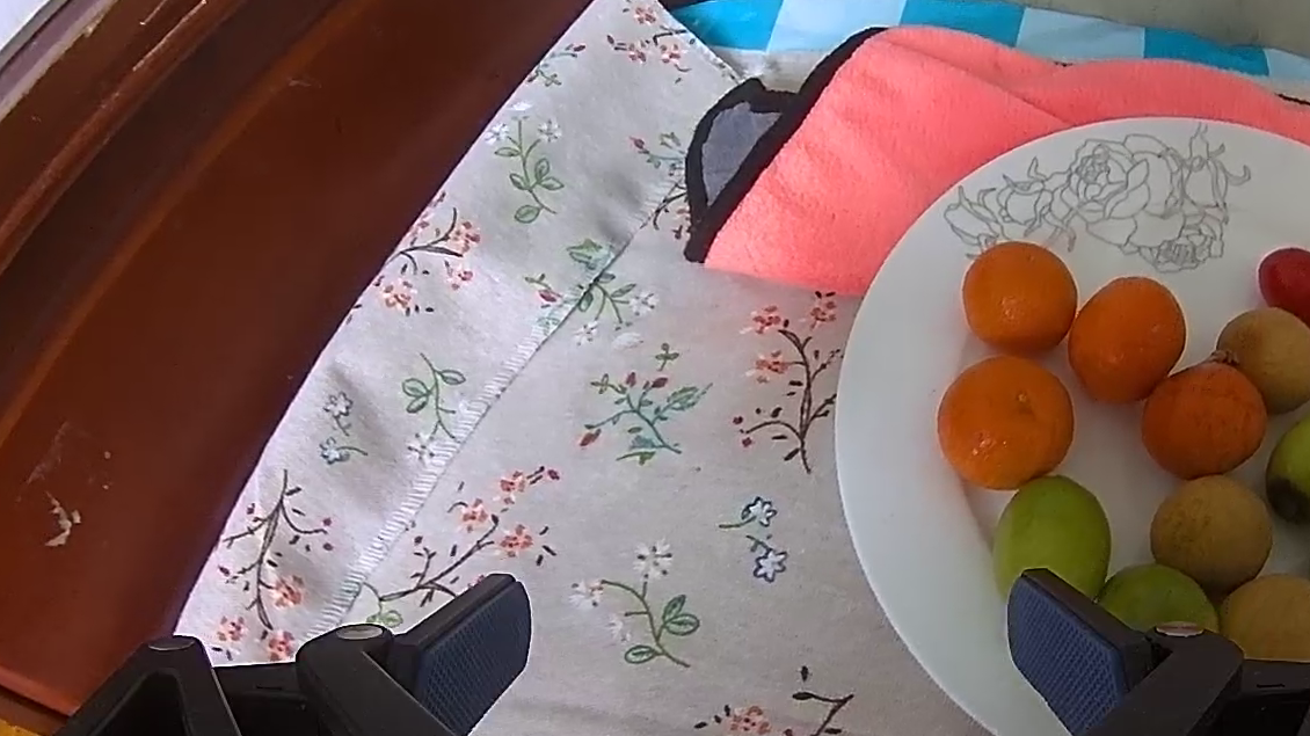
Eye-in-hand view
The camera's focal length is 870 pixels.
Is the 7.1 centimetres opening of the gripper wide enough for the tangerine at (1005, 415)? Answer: yep
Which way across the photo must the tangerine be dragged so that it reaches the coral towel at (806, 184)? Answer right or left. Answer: left
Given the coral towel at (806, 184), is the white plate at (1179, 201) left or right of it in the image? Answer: right
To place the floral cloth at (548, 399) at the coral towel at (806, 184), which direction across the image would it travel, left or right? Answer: right
